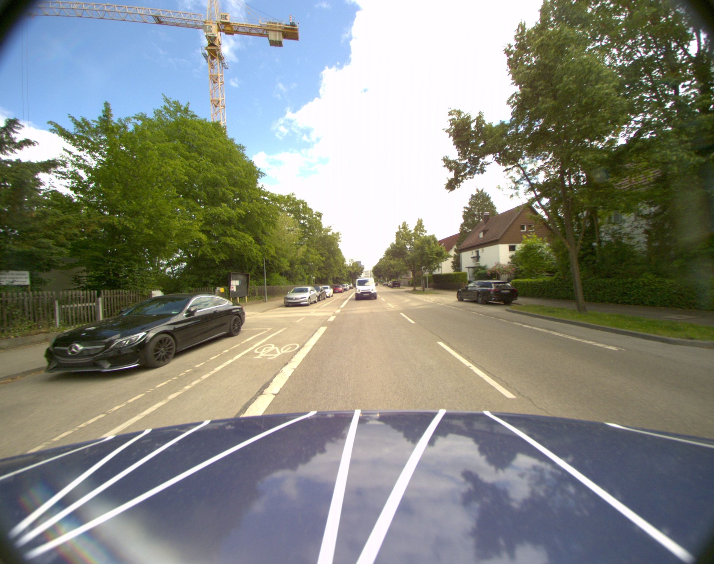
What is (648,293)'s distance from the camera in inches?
402

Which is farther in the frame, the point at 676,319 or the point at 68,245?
the point at 676,319

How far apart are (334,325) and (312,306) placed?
8.91m

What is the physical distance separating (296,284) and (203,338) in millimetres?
26554

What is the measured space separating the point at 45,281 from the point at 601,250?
77.5 feet

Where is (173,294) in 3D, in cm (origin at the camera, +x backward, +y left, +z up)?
(-1594, 1177, -62)

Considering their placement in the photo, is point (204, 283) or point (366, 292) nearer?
point (204, 283)

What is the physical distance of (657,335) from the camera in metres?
6.33

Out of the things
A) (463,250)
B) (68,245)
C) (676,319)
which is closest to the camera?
(68,245)

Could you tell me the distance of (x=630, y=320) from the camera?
314 inches

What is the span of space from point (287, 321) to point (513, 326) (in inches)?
357

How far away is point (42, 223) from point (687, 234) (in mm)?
20281

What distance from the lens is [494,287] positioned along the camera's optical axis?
1437 centimetres

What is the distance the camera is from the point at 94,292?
30.4 ft

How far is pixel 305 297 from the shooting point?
18094 mm

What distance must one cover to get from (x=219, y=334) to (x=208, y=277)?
11156 millimetres

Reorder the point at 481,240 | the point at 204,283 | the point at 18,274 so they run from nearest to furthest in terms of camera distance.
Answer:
the point at 18,274 → the point at 204,283 → the point at 481,240

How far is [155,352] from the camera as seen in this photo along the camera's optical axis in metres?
4.92

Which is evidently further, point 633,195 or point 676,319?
point 633,195

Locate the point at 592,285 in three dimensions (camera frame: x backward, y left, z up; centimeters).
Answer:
(-1258, -1177, -4)

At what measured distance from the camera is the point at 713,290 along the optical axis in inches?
331

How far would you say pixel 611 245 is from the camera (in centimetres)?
1181

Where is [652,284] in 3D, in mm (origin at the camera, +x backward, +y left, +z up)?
(-10033, -11754, 17)
